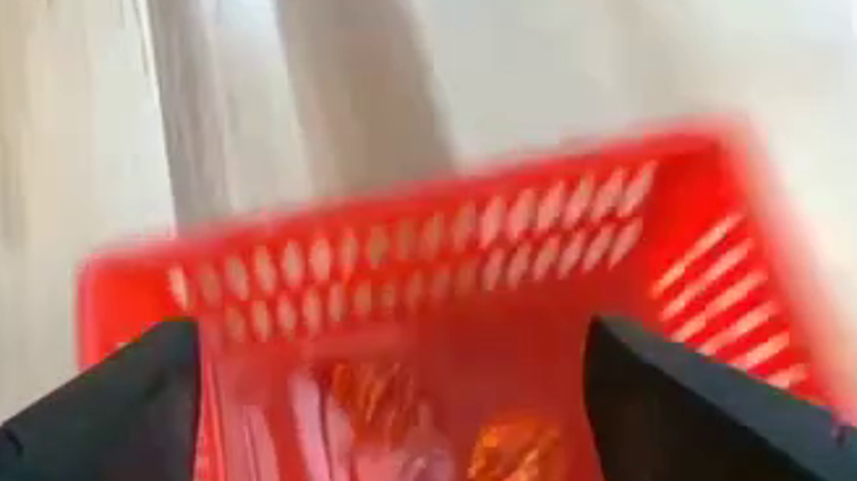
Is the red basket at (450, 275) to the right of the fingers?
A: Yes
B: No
A
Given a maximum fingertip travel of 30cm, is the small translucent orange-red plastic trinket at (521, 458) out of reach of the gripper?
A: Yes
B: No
B
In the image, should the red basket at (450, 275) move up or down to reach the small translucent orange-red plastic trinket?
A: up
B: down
B
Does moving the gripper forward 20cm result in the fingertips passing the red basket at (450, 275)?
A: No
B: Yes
B
